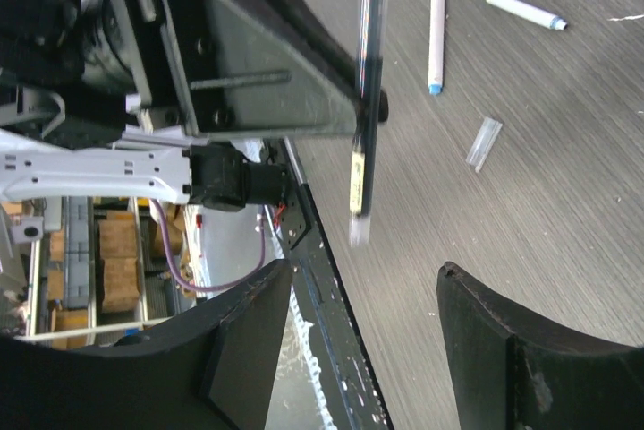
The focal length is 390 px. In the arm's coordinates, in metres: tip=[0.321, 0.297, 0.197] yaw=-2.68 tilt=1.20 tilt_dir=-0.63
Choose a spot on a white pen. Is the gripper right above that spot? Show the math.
White pen: at (546, 20)
Spot straight below the gripper: (564, 262)
Gap right in the picture: about 0.001 m
Gap up in the picture: about 0.174 m
Picture right, in the arm's axes = (cos(yaw), sin(yaw)) = (cos(-2.68), sin(-2.68)) = (-0.895, -0.445)
Picture up, in the arm's axes = (-sin(yaw), cos(yaw)) = (0.445, -0.895)
Move = gap right * picture right + gap up * picture up = 0.001 * (-0.895, -0.445) + 0.174 * (0.445, -0.895) = (0.077, -0.156) m
Target = tip + move = (0.321, 0.297) + (0.077, -0.156) = (0.398, 0.141) m
Distance to move = sqrt(0.077^2 + (-0.156)^2) = 0.174 m
Lined up (within 0.02 m)? 0.174 >= 0.02, so no
